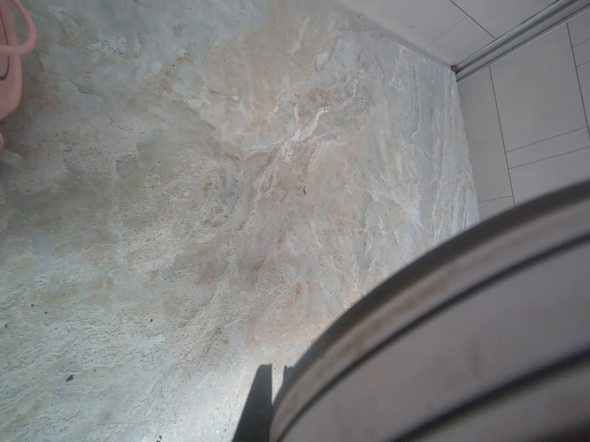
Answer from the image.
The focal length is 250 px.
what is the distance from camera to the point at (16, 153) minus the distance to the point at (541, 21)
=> -41.3 cm
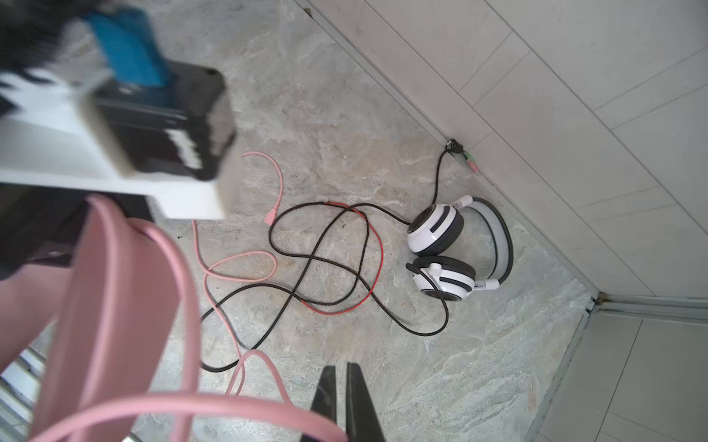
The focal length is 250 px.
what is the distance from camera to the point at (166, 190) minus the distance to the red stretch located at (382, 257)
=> -37.9 cm
